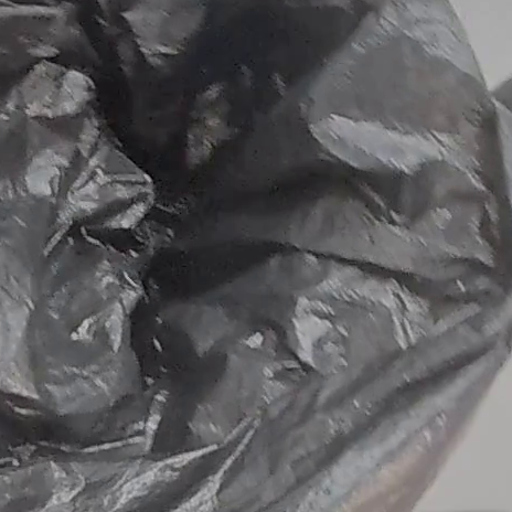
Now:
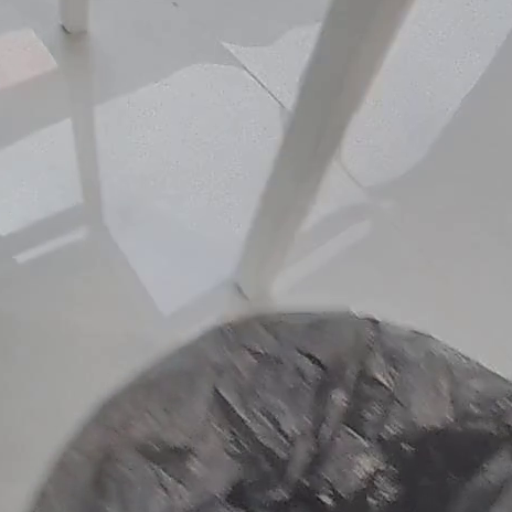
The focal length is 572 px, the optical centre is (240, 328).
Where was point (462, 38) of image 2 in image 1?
out of view
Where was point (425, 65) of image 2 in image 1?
out of view
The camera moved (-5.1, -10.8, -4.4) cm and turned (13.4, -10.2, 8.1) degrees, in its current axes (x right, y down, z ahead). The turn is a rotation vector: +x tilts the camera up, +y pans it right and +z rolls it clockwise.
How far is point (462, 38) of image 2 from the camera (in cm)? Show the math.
Same point in image 1: out of view, so can't triangulate
Depth by eye ≈ 71.1 cm
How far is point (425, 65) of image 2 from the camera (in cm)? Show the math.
Same point in image 1: out of view, so can't triangulate
Depth by eye ≈ 66.4 cm
